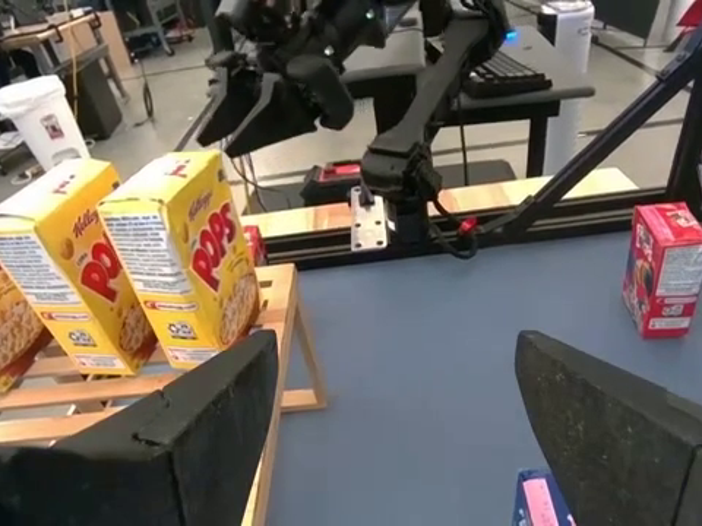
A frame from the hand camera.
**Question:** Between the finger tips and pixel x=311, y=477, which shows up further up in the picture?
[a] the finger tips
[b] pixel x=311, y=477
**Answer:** a

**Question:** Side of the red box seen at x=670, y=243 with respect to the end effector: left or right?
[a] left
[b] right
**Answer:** b

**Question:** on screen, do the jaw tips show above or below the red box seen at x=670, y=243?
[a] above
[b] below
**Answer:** b

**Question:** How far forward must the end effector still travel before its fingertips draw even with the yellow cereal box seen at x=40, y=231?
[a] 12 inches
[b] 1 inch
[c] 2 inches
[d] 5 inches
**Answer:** d

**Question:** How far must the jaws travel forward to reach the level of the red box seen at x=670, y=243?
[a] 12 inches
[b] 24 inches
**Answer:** a

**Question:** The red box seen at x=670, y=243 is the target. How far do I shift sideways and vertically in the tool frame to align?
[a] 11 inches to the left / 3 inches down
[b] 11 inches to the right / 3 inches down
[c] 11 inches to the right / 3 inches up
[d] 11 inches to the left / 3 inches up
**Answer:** b

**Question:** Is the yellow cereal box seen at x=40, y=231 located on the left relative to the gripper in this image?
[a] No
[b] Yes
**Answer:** b

